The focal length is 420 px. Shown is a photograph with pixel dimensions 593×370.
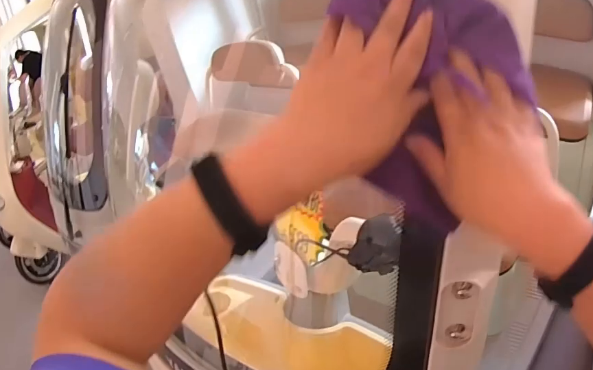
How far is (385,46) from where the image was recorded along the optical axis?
0.969 feet

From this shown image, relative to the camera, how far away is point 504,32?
0.936ft

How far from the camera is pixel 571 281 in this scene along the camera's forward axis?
0.793 ft

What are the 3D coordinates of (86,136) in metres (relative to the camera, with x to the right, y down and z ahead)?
(-0.724, -0.152, 1.293)

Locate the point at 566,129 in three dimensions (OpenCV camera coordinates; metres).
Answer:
(0.900, -0.193, 1.205)

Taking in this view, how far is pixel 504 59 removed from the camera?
294mm

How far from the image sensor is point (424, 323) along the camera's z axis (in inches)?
15.40

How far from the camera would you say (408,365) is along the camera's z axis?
411 mm

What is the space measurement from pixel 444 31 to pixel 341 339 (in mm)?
599

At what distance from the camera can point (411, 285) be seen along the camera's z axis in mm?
383

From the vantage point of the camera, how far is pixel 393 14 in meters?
0.30

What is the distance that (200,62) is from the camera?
2410 mm

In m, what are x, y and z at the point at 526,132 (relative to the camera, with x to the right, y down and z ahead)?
(0.170, -0.040, 0.279)
